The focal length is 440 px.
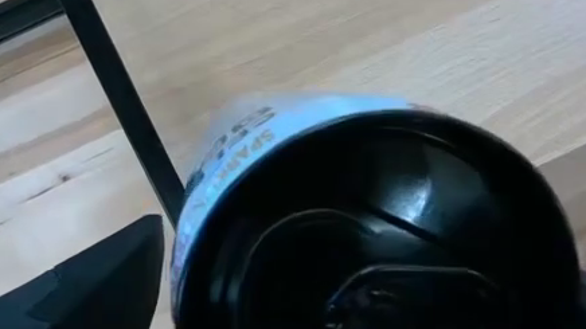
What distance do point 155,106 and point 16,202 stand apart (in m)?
0.214

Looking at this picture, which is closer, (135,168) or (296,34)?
(296,34)

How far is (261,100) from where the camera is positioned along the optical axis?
8.00 inches

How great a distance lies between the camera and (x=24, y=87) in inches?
12.41

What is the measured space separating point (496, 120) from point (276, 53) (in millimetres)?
116

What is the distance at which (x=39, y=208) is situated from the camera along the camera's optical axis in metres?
0.333

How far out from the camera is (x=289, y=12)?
0.197m

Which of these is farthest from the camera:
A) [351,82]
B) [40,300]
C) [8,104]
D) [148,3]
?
[8,104]

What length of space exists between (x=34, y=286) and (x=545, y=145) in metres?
0.240

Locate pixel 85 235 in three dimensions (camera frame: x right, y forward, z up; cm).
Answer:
(-17.0, 34.3, -5.8)

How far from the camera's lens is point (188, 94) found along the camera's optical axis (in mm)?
197

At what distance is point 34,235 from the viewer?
1.101 feet

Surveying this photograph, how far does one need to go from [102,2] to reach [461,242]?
173 millimetres

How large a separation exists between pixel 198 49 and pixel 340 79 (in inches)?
2.66

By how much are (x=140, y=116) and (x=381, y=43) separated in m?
0.115

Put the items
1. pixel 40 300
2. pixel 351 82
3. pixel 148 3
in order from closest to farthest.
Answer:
pixel 40 300 < pixel 148 3 < pixel 351 82

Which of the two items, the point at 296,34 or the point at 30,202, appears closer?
the point at 296,34

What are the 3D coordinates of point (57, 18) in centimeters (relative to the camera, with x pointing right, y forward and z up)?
(-17.7, 31.0, 11.0)

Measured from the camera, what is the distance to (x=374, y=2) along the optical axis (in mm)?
203

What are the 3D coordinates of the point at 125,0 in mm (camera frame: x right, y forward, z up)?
(-73, 184, 72)

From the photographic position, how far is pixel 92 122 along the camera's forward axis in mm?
329

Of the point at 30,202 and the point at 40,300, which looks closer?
the point at 40,300

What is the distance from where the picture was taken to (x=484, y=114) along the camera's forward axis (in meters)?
0.224
